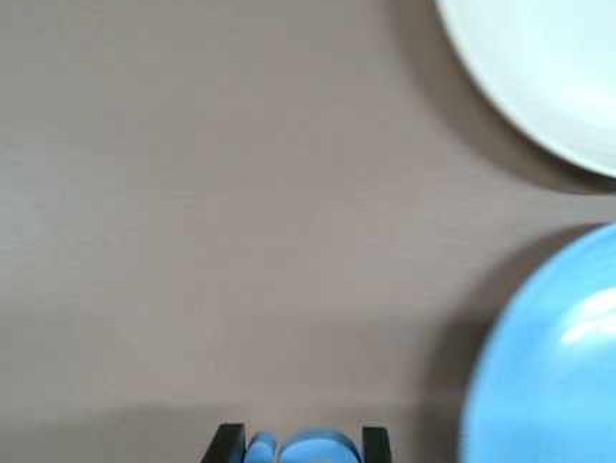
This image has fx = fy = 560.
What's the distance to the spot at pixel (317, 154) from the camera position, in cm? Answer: 24.0 centimeters
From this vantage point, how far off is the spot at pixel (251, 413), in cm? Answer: 22.6 centimeters
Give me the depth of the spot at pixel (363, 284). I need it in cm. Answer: 23.7 centimeters
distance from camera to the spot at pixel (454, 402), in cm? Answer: 23.6 centimeters
